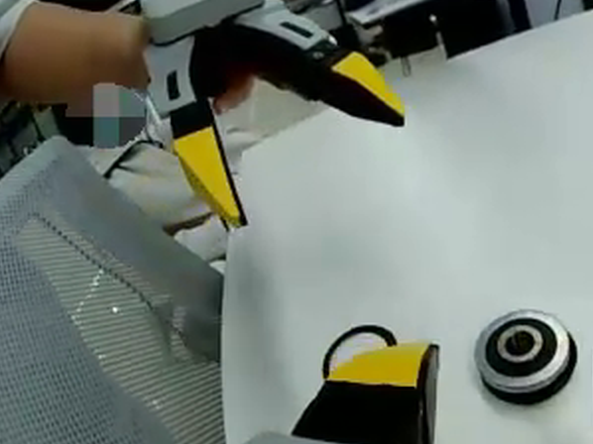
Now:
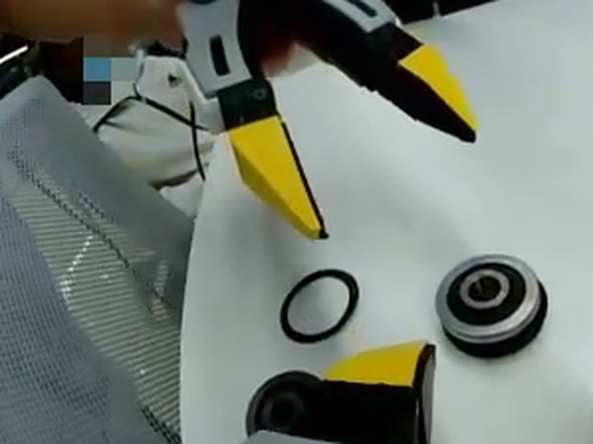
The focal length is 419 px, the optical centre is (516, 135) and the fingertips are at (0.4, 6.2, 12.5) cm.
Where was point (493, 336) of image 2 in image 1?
[527, 387]
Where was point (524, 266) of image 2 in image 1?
[554, 319]
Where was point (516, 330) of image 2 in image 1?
[548, 381]
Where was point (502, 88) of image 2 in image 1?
[506, 124]
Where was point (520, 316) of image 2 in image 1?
[552, 368]
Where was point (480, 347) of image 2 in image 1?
[515, 396]
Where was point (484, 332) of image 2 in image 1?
[519, 383]
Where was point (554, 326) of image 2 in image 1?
[580, 371]
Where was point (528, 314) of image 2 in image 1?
[559, 366]
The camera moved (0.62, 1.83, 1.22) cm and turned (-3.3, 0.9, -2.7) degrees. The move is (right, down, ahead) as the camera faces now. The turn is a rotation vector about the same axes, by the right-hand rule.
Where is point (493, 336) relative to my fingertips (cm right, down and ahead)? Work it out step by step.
Same point in image 1: (527, 387)
Lens distortion: too large to triangulate
Depth by eye ≈ 14.2 cm
Right of the camera ≈ -0.9 cm
Down from the camera ≈ 7.4 cm
From the fingertips = (right, down, depth) - fingertips = (-0.9, 7.4, 14.2) - (0.4, 6.2, 12.5) = (-1.3, 1.2, 1.7) cm
Is that point where the fingertips would close? no
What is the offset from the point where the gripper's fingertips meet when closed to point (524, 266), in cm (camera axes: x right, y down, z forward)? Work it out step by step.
Same point in image 1: (554, 319)
Lens distortion: too large to triangulate
Depth by eye ≈ 16.5 cm
Right of the camera = (x - centre x) · depth / focal length = (524 - 516) · 16.5 / 419 = 0.3 cm
Down from the camera = (y - centre y) · depth / focal length = (266 - 135) · 16.5 / 419 = 5.2 cm
From the fingertips = (right, down, depth) - fingertips = (0.3, 5.2, 16.5) - (0.4, 6.2, 12.5) = (-0.1, -1.0, 4.0) cm
Is that point where the fingertips would close? no
